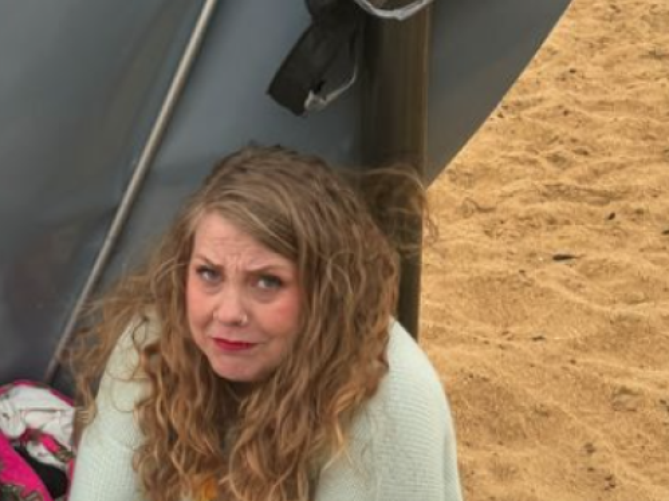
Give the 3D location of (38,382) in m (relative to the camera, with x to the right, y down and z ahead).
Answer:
(-0.65, 0.29, 2.40)

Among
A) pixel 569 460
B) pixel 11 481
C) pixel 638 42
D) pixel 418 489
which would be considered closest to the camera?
pixel 418 489

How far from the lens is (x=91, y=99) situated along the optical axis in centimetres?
203

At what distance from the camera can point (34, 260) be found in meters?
2.22

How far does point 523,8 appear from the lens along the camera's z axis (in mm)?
2239

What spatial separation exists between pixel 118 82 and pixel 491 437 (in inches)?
66.9

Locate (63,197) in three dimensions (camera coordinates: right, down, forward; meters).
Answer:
(-0.53, -0.10, 2.15)

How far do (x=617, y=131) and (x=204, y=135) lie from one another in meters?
2.94

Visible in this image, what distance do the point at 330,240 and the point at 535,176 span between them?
2.86 m

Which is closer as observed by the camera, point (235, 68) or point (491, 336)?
point (235, 68)

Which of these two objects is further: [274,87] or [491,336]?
[491,336]

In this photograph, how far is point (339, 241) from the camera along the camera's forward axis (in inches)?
70.5

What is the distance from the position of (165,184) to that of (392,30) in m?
0.58

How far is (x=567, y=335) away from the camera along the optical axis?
3.61m

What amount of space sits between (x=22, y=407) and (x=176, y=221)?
630mm

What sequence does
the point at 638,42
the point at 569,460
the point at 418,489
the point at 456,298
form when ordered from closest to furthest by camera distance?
1. the point at 418,489
2. the point at 569,460
3. the point at 456,298
4. the point at 638,42

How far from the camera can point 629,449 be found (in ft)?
10.4

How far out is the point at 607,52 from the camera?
17.7ft

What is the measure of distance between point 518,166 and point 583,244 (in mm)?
633

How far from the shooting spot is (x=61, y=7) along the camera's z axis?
1.90m

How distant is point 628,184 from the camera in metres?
4.39

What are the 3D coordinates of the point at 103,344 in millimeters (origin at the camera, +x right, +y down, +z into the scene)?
(-444, 182, 2119)
